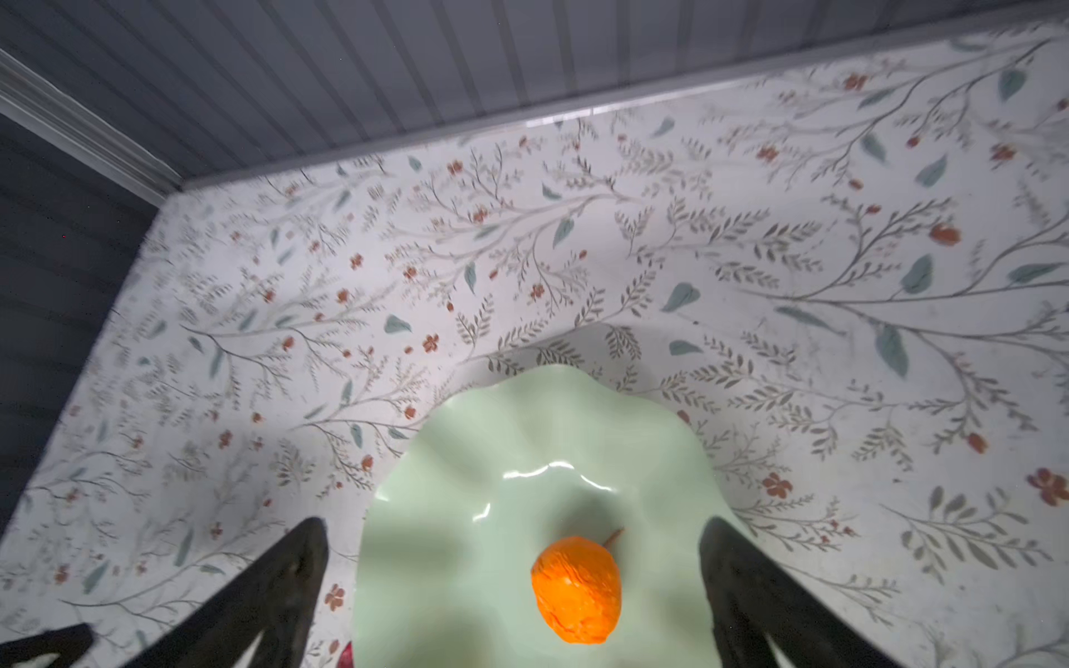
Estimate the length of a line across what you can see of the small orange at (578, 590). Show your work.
Physical span ≈ 4.7 cm
Endpoints: (534, 590), (621, 590)
Span in the image = 621 - 534 = 87 px
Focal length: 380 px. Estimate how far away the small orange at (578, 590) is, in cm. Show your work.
Distance from the camera = focal length * physical span / span in the image = 380 * 4.7 / 87 = 20.5 cm
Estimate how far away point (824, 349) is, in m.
0.253
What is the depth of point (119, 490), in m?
0.395
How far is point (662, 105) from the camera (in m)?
0.366
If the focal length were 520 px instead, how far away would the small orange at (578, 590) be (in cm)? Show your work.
Distance from the camera = focal length * physical span / span in the image = 520 * 4.7 / 87 = 28.1 cm
